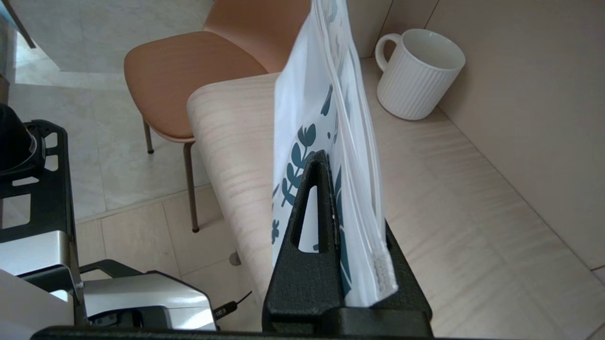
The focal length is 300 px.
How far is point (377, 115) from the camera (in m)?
0.441
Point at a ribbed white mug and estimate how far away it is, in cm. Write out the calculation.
Position in the image: (418, 72)
Opposite edges: (384, 108), (435, 32)
Size in the image = sqrt((435 - 384)**2 + (108 - 32)**2) = 92 px
Actual size ~ 12.3 cm
Distance from the camera = focal length * actual size / size in the image = 300 * 12.3 / 92 = 40.1 cm
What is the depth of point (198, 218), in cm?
109.9
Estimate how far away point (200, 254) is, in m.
1.026
